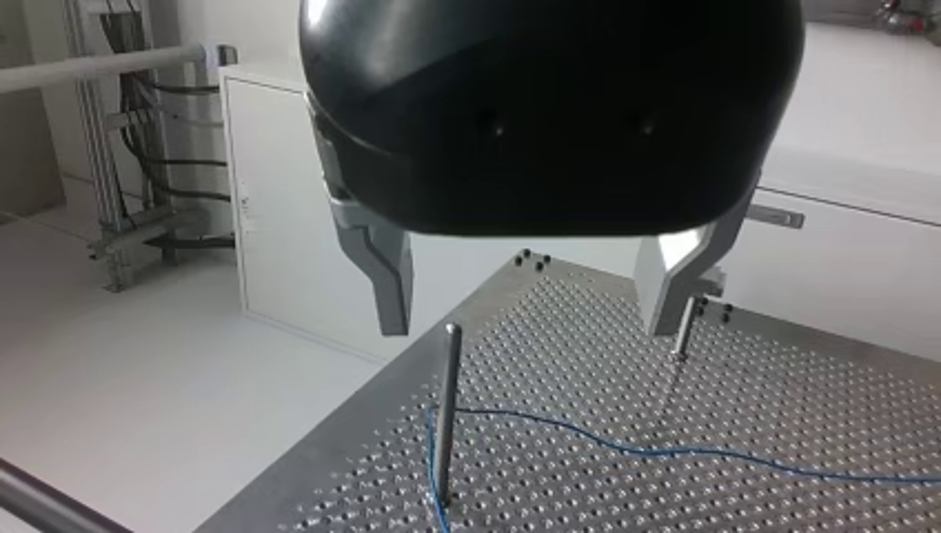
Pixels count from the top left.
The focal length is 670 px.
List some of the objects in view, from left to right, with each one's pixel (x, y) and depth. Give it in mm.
white pipe: [16, 78], 1516 mm
metal rod: [92, 105], 1820 mm
metal rod: [114, 121], 1898 mm
metal rod: [154, 229], 2074 mm
metal rod: [156, 136], 2038 mm
black cable: [163, 243], 2151 mm
white cabinet: [294, 269], 1823 mm
metal rod: [453, 332], 442 mm
metal rod: [682, 343], 722 mm
white cabinet: [859, 269], 1178 mm

